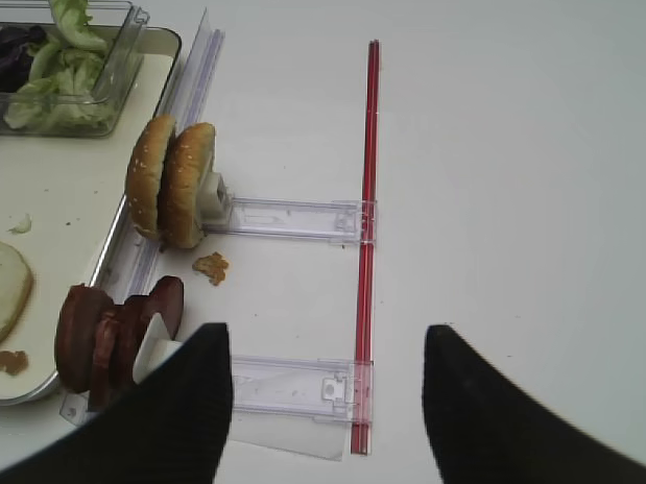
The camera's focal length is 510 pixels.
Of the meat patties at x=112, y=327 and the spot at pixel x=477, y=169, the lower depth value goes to the meat patties at x=112, y=327.
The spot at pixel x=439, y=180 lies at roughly 421 millimeters from the camera.
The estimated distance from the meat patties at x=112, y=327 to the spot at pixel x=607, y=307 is 325 millimeters.
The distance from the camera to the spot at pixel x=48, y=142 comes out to 444 millimeters.
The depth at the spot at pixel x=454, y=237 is 392 millimeters.
